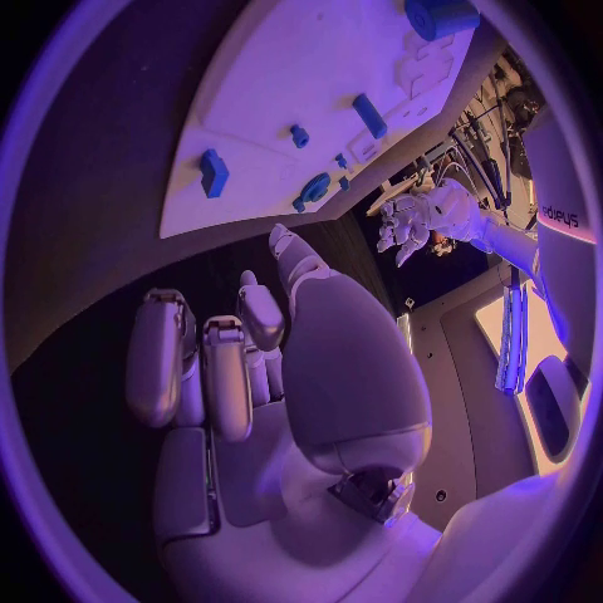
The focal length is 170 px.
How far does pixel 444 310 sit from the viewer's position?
2.030 metres

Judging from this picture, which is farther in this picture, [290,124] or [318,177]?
[318,177]

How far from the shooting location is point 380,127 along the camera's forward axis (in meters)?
0.110

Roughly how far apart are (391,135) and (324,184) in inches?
5.96

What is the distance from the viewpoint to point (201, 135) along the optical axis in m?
0.082

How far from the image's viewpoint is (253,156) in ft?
0.442

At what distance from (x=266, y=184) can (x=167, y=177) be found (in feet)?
0.407

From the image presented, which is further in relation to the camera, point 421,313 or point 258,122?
point 421,313

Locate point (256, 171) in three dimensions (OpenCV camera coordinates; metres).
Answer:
(-0.043, -0.112, 0.159)

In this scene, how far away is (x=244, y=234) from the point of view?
0.305m

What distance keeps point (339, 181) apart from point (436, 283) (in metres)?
3.006

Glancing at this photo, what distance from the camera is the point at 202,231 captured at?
0.659 feet

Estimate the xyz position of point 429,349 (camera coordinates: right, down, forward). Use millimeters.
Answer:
(1718, 507, 1775)

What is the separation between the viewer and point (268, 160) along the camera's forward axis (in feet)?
0.502

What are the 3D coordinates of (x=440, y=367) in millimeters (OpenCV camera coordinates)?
(1650, 611, 1479)

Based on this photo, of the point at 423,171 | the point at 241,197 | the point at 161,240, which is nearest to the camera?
the point at 161,240

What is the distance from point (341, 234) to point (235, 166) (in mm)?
1889

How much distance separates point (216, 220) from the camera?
7.56 inches

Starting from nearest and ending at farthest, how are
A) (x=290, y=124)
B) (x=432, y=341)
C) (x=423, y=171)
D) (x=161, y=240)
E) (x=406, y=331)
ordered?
1. (x=290, y=124)
2. (x=161, y=240)
3. (x=423, y=171)
4. (x=432, y=341)
5. (x=406, y=331)

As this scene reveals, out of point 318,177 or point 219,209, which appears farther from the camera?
point 318,177

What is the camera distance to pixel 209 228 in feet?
0.669

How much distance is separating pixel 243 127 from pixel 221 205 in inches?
3.57

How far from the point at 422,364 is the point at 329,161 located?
2.246 m
